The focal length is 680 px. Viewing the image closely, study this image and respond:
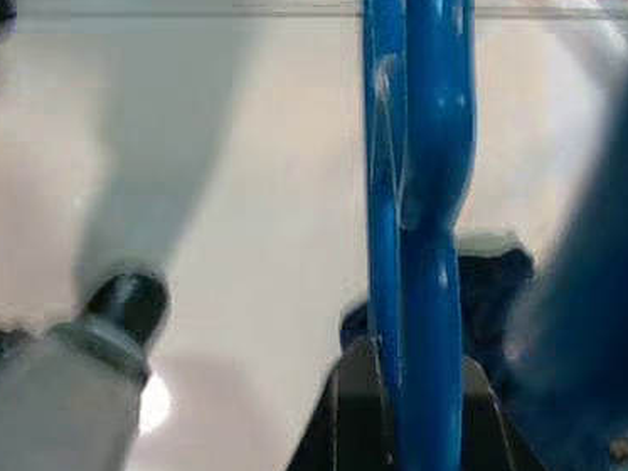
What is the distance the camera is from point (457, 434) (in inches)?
2.66

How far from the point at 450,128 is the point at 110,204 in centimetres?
61.5

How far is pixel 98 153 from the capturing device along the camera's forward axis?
630 millimetres

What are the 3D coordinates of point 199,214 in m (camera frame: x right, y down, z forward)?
(-0.108, -0.019, 0.652)

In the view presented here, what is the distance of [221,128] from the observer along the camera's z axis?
639 mm

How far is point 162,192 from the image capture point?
2.114 feet

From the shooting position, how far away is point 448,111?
0.060 meters

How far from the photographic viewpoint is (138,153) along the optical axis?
0.635m

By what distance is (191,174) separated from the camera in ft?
2.114

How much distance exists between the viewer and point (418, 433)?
6.6 cm

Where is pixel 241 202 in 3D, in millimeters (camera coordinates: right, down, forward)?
(-68, -31, 654)

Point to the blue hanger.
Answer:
[416,125]

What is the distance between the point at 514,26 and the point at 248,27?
251 mm
